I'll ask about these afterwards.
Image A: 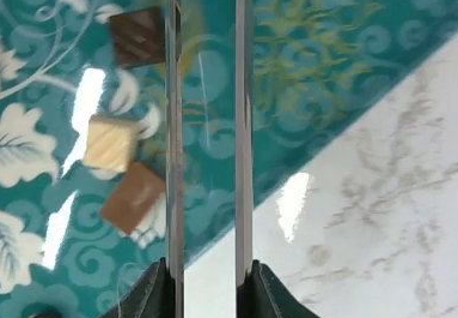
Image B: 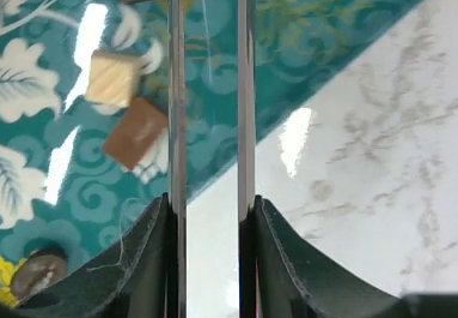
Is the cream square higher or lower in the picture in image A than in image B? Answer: lower
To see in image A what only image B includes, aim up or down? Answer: down
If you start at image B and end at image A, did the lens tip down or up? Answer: up
